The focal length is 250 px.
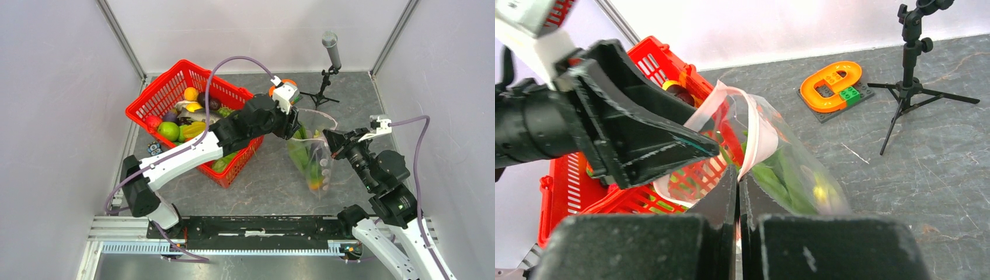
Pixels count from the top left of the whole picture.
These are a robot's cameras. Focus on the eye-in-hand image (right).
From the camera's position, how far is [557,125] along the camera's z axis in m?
0.183

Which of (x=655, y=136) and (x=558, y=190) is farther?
(x=558, y=190)

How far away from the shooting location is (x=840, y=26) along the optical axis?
25.18 inches

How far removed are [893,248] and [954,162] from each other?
0.489 metres

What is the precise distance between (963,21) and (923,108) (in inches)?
9.29

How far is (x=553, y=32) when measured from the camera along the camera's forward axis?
0.168 m

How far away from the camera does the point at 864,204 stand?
0.419 metres

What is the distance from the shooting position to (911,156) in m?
0.433

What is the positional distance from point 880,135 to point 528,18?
0.517 metres

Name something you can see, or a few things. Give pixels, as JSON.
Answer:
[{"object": "zipper strip", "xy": [754, 134]}]

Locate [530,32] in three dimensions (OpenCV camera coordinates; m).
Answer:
(-0.127, -0.066, 0.151)

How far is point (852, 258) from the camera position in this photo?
31mm

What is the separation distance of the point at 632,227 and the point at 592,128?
174 millimetres

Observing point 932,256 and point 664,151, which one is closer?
point 664,151

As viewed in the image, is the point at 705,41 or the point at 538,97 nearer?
the point at 538,97

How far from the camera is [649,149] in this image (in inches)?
7.77

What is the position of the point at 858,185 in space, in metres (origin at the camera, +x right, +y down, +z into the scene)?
(0.206, 0.078, 0.443)

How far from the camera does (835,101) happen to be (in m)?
0.547
